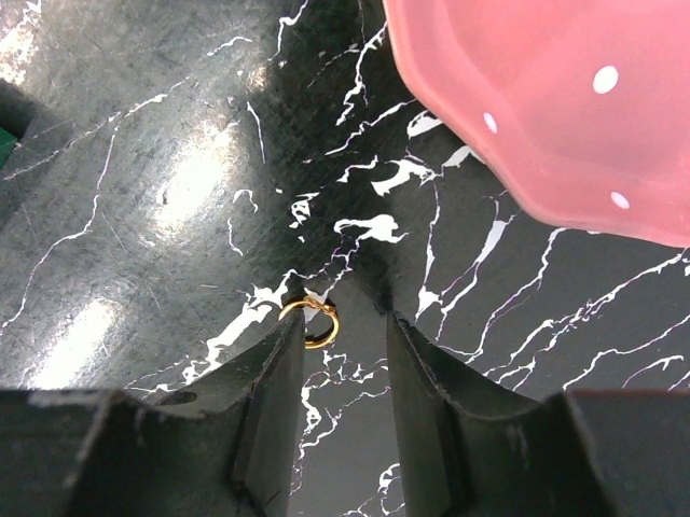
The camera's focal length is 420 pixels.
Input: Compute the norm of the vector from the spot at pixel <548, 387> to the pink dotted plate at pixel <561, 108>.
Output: 122 mm
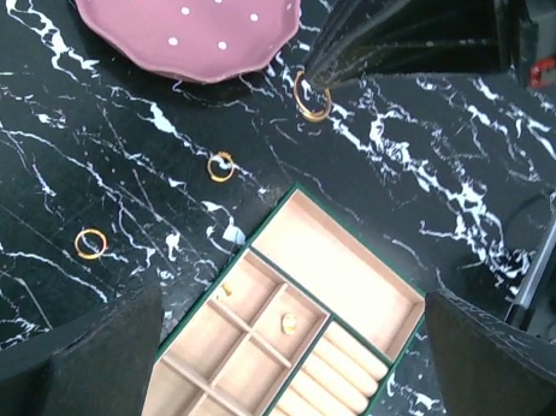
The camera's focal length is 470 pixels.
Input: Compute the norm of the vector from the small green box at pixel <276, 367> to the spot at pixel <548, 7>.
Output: 293 mm
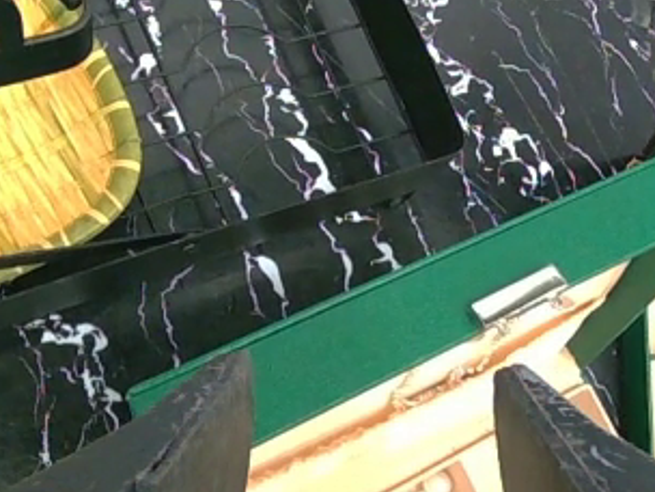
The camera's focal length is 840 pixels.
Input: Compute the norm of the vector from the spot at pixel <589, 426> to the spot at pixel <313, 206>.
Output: 318 mm
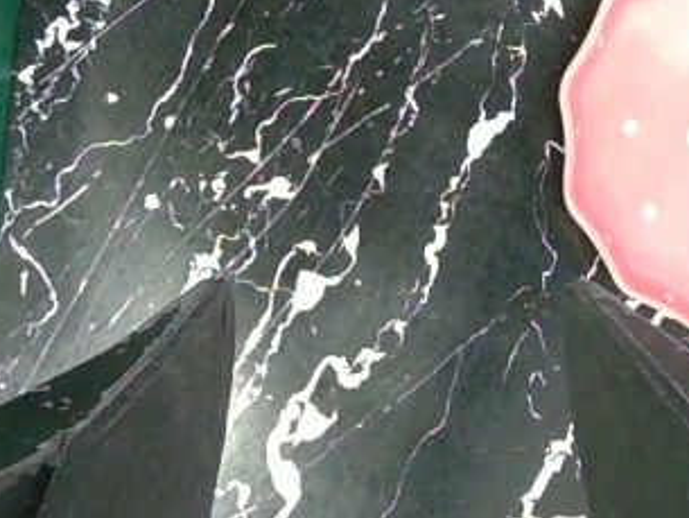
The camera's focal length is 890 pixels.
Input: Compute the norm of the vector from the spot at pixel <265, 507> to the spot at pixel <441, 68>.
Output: 218 mm
